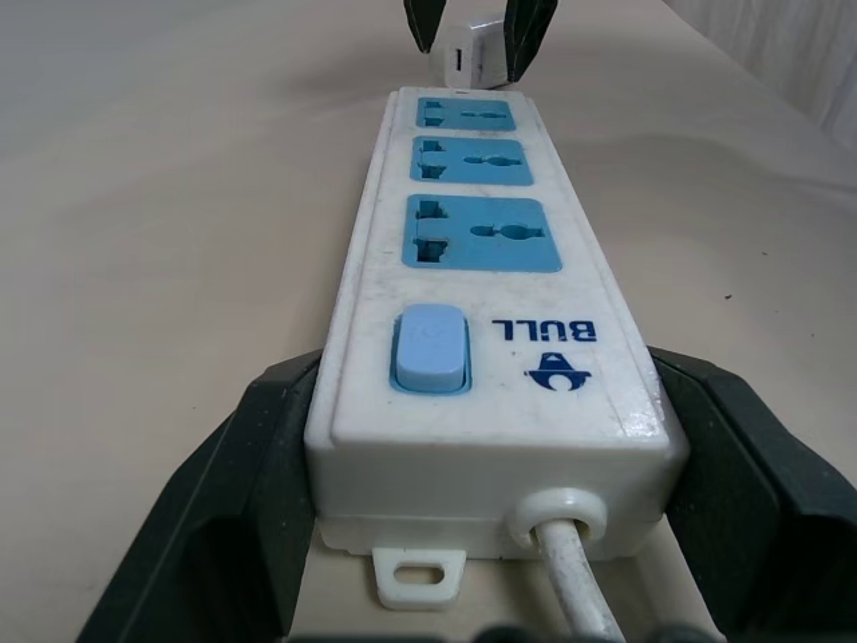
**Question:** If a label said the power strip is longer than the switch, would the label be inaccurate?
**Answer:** no

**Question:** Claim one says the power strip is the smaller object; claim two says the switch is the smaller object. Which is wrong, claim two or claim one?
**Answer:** claim one

